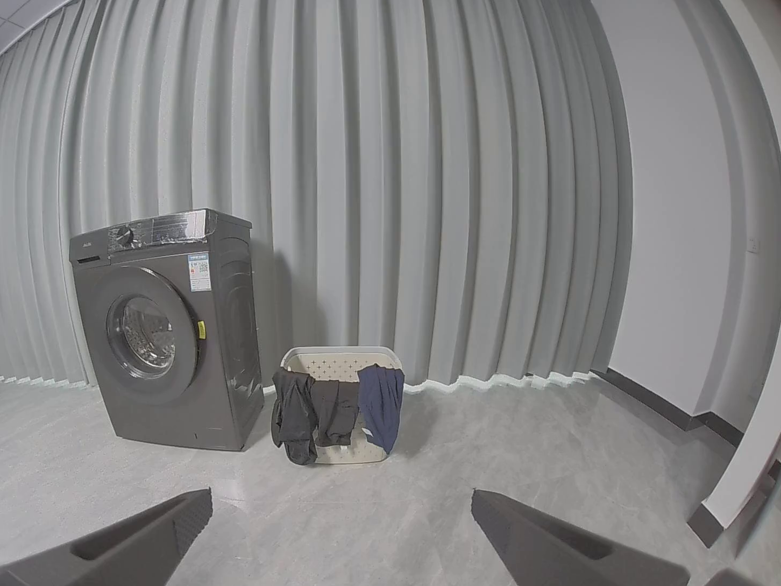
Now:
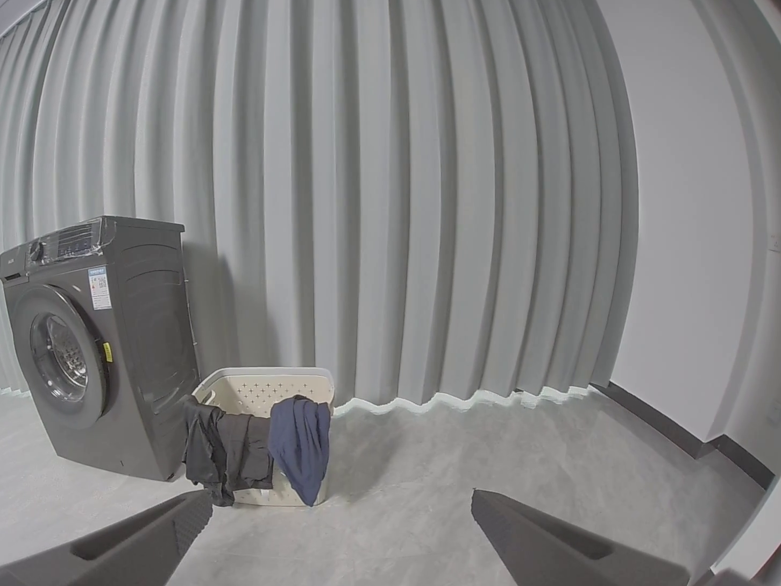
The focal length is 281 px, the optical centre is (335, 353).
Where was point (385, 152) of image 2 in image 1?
[424, 167]
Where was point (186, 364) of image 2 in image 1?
[252, 346]
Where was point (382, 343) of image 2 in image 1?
[418, 330]
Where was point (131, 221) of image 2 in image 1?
[222, 215]
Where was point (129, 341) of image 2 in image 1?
[222, 321]
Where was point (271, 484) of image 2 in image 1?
[349, 441]
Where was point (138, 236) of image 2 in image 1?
[227, 229]
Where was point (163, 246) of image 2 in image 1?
[240, 240]
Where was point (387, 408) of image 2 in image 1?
[420, 388]
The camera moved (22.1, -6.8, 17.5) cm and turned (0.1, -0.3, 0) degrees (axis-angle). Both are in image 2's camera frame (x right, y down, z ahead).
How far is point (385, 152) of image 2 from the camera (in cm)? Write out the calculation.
Match in image 1: (424, 167)
Lens distortion: too large to triangulate
Depth ≈ 94.2 cm
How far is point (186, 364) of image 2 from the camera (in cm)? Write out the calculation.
Match in image 1: (252, 346)
Lens distortion: too large to triangulate
Depth ≈ 99.6 cm
